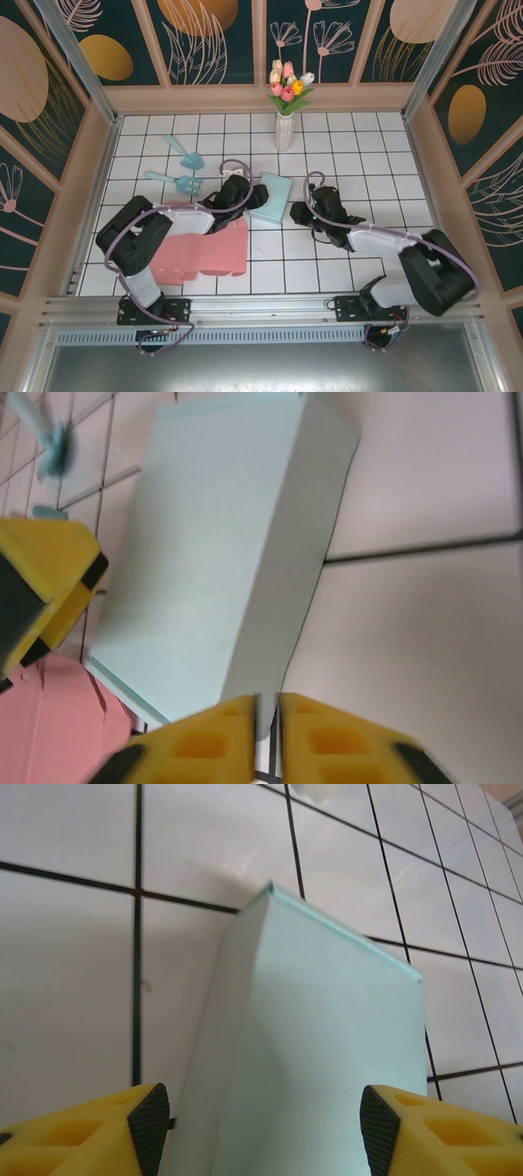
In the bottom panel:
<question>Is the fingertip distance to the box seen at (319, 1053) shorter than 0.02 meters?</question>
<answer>no</answer>
